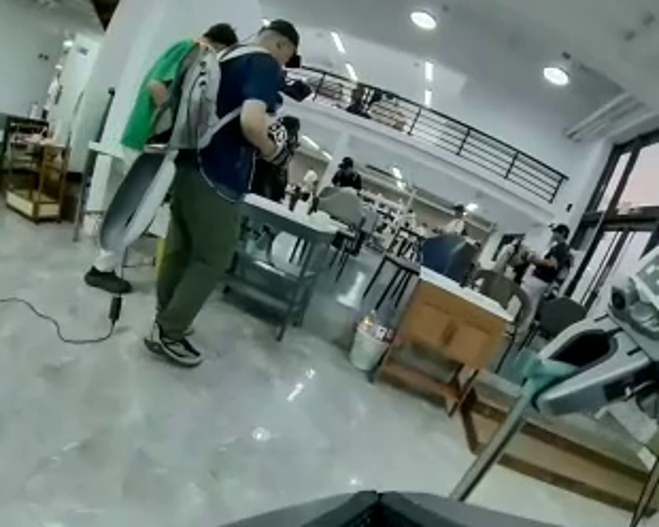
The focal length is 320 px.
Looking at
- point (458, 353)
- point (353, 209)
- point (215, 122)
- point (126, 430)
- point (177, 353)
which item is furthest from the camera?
point (353, 209)

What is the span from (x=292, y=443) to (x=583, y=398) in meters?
1.204

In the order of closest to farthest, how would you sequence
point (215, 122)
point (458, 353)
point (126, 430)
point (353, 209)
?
point (126, 430) → point (215, 122) → point (458, 353) → point (353, 209)

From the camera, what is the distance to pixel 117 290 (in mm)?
1834

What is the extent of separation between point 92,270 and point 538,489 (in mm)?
2949

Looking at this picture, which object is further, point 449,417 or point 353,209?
point 353,209

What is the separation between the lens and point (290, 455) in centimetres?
108.4

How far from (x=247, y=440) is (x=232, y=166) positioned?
42.75 inches

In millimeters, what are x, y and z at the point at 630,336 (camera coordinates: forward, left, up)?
(196, -250, -49)

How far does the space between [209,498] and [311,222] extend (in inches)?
63.10

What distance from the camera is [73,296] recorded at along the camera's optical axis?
159.8cm

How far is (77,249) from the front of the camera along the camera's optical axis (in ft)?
7.215

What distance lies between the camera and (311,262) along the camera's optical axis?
2.031 metres

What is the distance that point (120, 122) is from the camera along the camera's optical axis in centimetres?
245.6

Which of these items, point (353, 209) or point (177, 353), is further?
point (353, 209)

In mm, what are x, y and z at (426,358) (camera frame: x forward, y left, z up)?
(2090, -671, -647)

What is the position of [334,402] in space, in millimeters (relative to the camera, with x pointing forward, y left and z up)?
(1543, -17, -711)

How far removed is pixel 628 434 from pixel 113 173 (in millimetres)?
4961

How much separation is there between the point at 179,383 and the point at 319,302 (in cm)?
137.1

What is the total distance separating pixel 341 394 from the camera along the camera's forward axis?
163.2cm

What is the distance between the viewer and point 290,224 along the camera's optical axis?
197.1 centimetres

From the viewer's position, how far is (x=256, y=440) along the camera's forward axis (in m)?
1.106

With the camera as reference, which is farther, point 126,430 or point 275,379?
point 275,379
